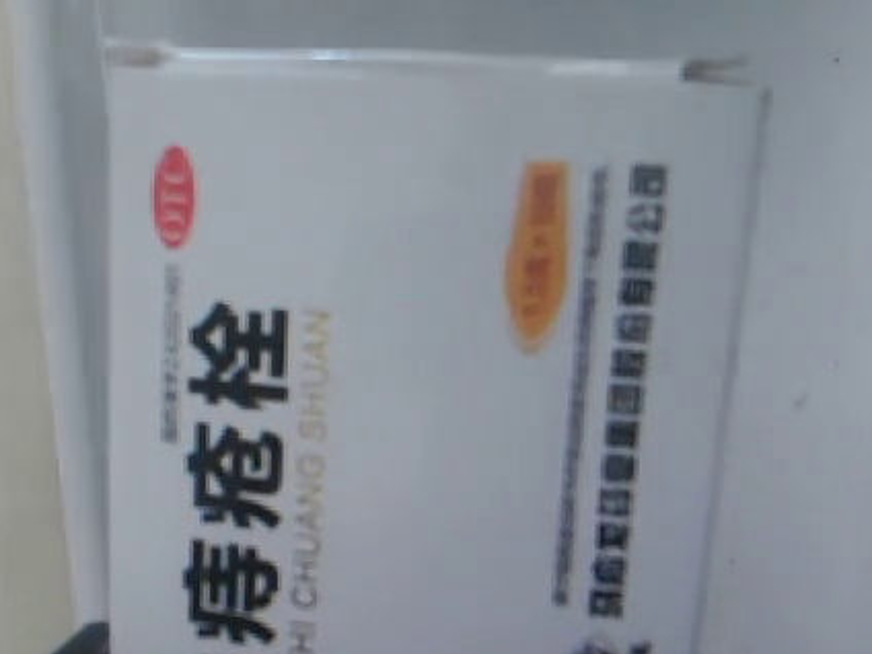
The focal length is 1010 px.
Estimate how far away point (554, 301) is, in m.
0.089
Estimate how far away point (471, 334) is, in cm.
9.1
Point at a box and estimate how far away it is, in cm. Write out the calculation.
Location: (426, 288)
Opposite edges: (110, 507), (710, 507)
Size in the image = 710 − 110 = 600 px
Actual size ≈ 5.7 cm
Distance from the camera = focal length × actual size ÷ size in the image = 1010 × 5.7 ÷ 600 = 9.6 cm
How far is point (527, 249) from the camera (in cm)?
8.9
